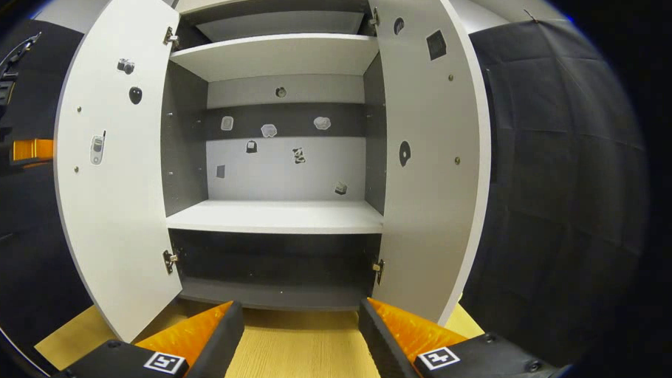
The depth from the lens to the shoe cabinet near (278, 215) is 52.6 cm.
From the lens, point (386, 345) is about 9.0 cm away.
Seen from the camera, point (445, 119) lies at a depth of 23.7 cm.
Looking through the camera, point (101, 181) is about 24.3 cm away.
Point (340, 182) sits 74.9 cm from the camera.
